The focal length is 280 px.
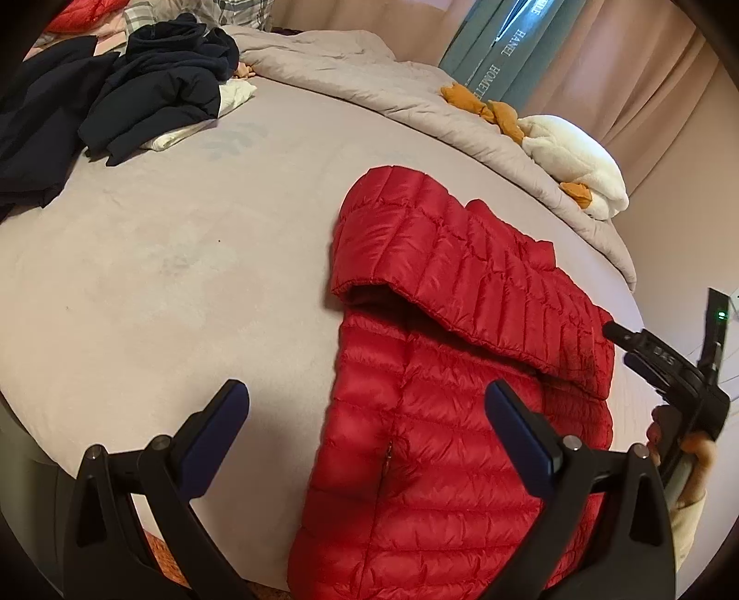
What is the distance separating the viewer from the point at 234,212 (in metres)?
0.275

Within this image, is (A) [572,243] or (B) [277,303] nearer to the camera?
(B) [277,303]

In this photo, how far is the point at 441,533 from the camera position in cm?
15.3

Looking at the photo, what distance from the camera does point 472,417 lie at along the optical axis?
0.215m

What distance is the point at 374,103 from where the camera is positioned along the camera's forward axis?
56.2cm

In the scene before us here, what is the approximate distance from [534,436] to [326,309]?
0.205 meters

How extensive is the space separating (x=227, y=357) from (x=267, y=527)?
0.427ft

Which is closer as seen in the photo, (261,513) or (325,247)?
(261,513)

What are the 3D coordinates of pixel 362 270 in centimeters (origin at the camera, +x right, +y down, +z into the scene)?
(-0.5, -2.4, 20.3)

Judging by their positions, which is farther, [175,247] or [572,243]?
[572,243]

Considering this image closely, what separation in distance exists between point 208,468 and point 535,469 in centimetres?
10.1

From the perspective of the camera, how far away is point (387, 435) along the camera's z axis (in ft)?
0.627

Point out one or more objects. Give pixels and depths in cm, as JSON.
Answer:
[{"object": "bed", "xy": [161, 258], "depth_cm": 21.5}]

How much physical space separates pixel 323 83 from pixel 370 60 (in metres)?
0.435

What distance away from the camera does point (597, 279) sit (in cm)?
56.3

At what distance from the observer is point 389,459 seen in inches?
7.17

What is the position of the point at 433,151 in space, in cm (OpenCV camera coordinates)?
(14.1, -33.7, 55.3)

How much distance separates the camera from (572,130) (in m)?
0.608
